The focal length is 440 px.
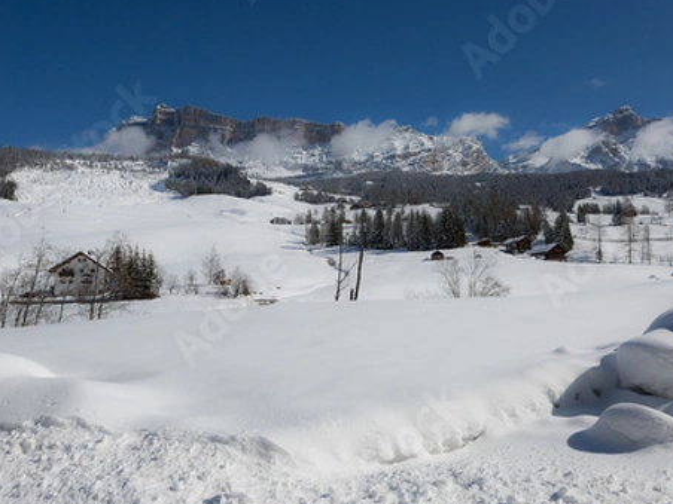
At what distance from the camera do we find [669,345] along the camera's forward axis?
324 inches

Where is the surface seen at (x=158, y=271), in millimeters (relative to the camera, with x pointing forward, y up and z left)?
(62352, -2934, 26454)

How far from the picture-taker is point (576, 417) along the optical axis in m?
7.60

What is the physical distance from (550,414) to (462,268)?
5689 centimetres

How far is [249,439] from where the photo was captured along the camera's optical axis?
19.2 feet

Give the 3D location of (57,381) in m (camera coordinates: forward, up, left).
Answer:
(7.27, -2.30, 4.96)

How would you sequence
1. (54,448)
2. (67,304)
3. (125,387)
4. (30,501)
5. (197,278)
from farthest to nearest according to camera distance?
1. (197,278)
2. (67,304)
3. (125,387)
4. (54,448)
5. (30,501)

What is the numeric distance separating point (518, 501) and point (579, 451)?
189cm

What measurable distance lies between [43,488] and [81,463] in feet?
1.62

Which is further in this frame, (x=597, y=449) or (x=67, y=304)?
(x=67, y=304)

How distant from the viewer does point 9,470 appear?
542cm

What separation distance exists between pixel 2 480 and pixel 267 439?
347 cm

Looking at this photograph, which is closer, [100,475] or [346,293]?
[100,475]

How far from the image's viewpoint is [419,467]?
236 inches

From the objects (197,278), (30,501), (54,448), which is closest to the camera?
(30,501)

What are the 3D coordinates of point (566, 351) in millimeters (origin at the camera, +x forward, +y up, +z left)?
(10537, -2344, -5299)

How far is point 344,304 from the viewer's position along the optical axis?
18.4m

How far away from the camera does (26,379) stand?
7477 millimetres

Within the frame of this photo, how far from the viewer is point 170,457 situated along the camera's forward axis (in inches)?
219

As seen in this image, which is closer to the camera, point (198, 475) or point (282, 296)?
point (198, 475)

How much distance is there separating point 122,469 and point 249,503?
1.85m

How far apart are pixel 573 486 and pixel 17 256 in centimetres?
8407

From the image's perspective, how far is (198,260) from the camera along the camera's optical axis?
75770 mm
